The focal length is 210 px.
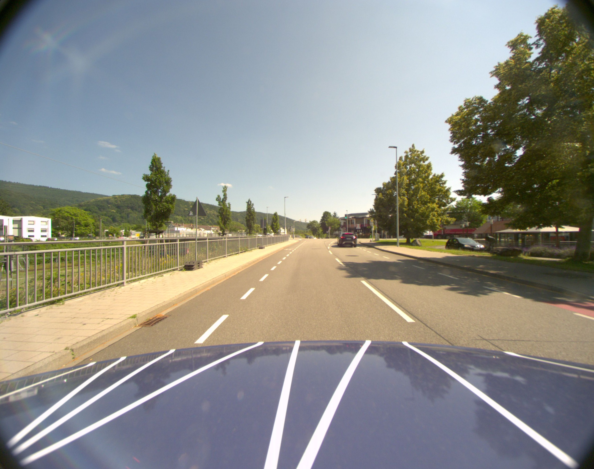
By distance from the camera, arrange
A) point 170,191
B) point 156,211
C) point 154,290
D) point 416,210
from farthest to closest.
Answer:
point 416,210 > point 170,191 > point 156,211 > point 154,290

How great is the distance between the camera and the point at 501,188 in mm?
8766

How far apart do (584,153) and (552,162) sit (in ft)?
1.97

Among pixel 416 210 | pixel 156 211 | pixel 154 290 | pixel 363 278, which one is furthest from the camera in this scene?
pixel 416 210

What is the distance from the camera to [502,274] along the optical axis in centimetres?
756

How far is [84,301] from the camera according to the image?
16.5 feet

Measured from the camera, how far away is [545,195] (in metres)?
8.33

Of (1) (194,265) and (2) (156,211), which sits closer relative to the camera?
(1) (194,265)

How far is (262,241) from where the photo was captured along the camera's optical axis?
22.6m

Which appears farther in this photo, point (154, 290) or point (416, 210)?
point (416, 210)

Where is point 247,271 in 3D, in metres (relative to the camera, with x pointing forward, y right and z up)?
(9.83, -2.40, -1.62)

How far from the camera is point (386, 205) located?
25.8 m

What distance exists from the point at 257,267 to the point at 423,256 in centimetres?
1039

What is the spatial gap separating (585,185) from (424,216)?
1886cm

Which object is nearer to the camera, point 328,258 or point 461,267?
point 461,267

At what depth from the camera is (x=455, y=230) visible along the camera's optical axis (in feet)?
163

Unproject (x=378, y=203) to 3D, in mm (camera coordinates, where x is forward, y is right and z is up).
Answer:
(25968, 9998, 4208)

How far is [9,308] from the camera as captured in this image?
4119mm

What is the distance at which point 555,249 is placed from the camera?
14.7 metres

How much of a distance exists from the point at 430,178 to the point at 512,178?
59.6 ft

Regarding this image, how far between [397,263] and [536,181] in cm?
627

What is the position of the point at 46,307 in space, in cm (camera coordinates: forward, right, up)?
(419, -505, -142)

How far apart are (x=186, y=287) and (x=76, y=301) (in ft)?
7.54
